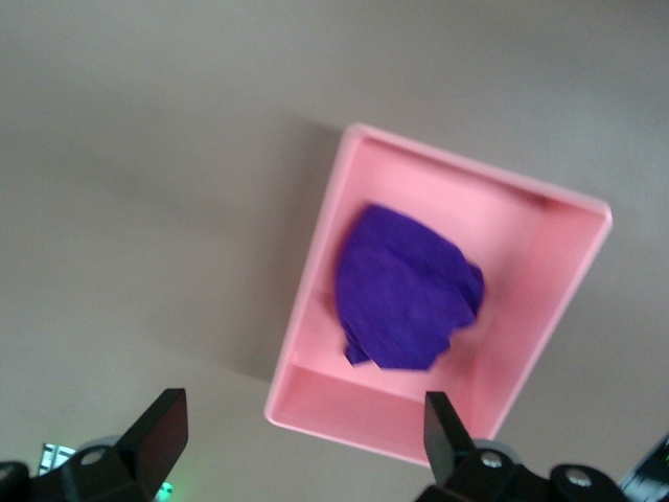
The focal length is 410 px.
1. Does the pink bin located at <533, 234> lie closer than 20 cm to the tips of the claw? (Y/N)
N
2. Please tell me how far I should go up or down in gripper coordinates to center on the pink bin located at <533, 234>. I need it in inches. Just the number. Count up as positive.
+2
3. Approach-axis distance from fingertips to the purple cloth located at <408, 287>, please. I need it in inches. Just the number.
12
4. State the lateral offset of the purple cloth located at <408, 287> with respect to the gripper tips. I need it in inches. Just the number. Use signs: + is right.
+4
